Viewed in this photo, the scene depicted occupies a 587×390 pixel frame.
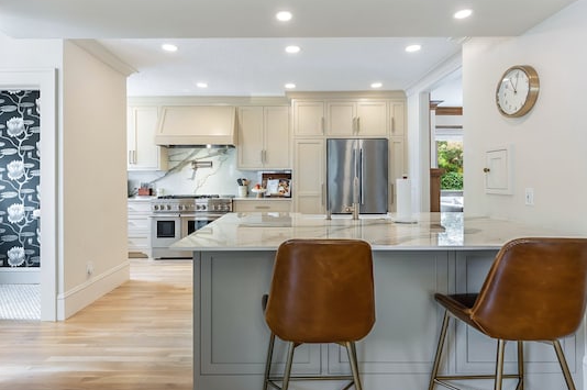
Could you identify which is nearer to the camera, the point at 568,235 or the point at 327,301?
the point at 327,301

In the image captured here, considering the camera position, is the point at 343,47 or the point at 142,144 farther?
the point at 142,144

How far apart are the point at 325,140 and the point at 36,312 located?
385 cm

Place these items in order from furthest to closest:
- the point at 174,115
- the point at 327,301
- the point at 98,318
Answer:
the point at 174,115 > the point at 98,318 > the point at 327,301

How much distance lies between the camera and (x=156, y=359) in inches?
103

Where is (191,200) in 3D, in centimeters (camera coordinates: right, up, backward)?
(-142, -7, -574)

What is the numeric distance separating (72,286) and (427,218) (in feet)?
9.48

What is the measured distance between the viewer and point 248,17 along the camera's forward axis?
7.55 ft

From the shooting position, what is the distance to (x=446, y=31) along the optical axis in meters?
2.56

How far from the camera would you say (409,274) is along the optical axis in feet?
7.17

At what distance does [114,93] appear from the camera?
422 centimetres

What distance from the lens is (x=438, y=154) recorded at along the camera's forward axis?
9.48 metres

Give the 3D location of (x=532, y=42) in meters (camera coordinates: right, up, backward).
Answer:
(1.47, 0.94, -2.57)

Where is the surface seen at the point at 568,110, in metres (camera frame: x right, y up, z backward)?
(1.49, 0.46, -2.29)

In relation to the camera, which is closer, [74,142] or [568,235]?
[568,235]

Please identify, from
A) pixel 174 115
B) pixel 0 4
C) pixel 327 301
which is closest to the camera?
pixel 327 301

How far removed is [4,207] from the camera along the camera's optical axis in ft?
14.3

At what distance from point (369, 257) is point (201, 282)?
92cm

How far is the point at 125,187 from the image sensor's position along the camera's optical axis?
452 cm

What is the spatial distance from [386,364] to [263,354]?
0.64 metres

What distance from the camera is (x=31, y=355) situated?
267 centimetres

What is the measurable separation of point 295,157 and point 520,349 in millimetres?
3979

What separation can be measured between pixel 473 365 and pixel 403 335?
1.32 feet
